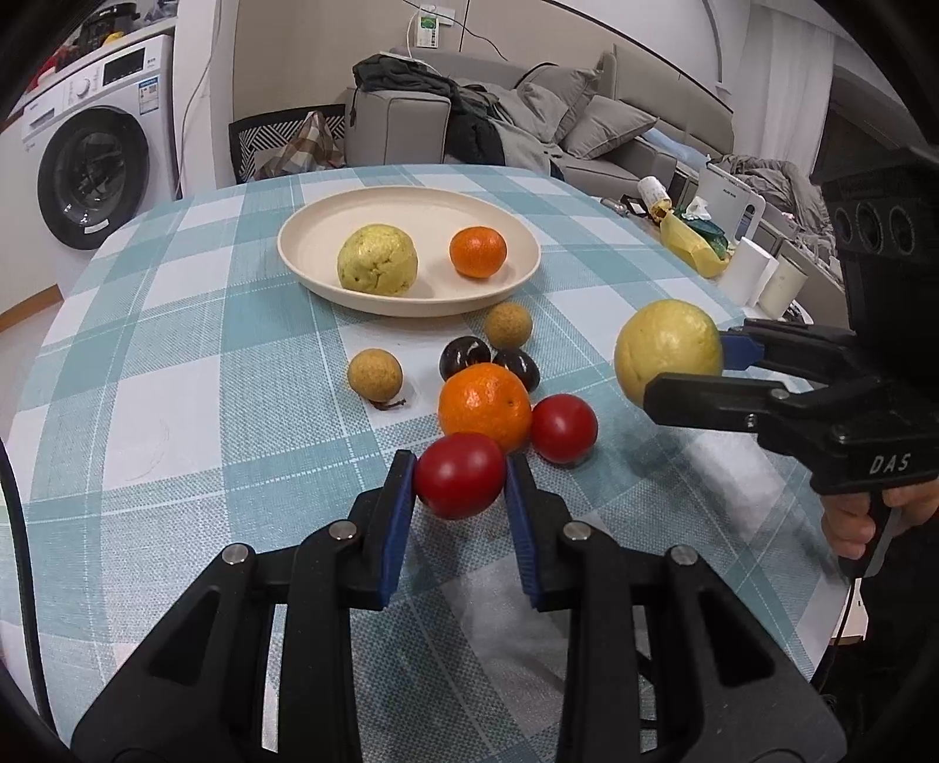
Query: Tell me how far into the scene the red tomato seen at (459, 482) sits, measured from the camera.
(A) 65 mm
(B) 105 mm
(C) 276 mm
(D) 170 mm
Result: B
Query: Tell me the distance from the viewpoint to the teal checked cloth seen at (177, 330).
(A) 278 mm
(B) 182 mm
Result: B
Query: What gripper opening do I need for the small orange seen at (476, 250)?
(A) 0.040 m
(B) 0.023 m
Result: A
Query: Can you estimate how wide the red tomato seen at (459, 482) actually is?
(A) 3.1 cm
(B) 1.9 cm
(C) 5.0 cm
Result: A
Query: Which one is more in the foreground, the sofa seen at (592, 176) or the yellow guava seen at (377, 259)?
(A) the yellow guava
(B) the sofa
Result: A
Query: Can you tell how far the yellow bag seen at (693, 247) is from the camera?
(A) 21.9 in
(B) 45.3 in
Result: A
